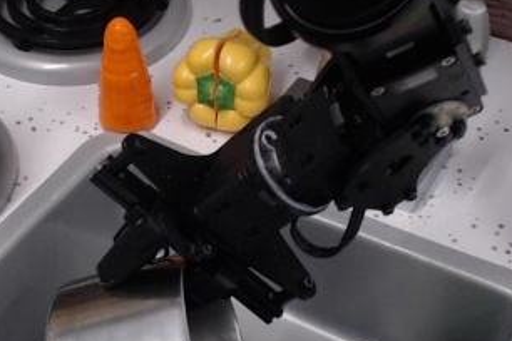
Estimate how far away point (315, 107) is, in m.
0.359
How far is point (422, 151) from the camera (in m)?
0.343
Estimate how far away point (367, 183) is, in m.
0.355
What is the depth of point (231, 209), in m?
0.389
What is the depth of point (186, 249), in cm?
42.1
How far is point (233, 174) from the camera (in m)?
0.390
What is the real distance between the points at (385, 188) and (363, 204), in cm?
1.2
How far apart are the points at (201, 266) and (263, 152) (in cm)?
7.5
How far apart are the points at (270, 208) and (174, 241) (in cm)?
5.4
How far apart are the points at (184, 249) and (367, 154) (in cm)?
10.9
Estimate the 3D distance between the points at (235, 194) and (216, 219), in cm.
1.7
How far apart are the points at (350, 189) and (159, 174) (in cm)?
8.1
